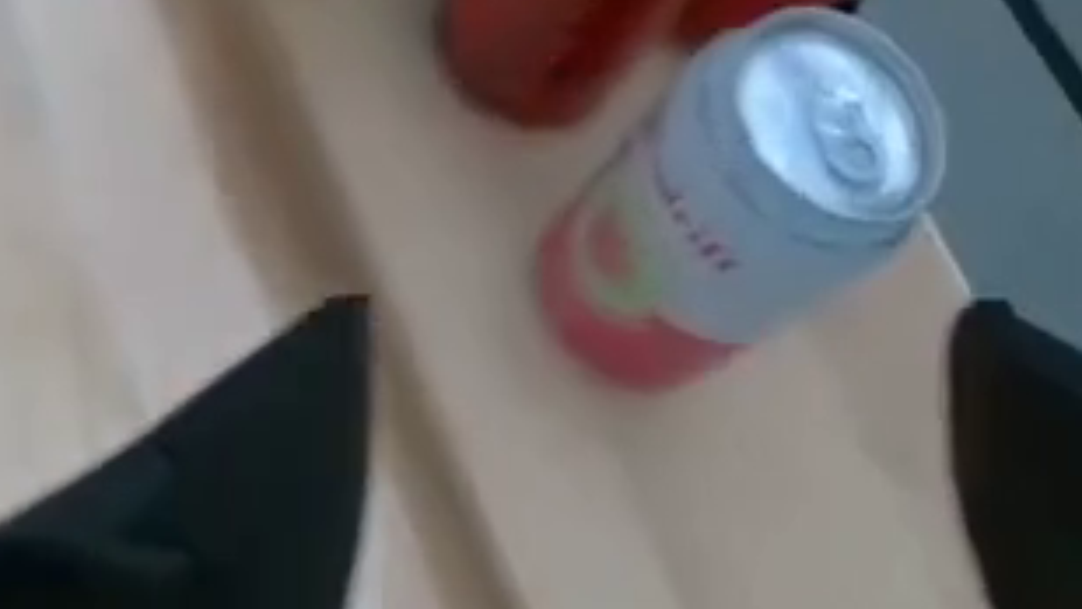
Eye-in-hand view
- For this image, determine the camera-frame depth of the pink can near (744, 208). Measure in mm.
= 253
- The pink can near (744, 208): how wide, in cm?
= 6.2
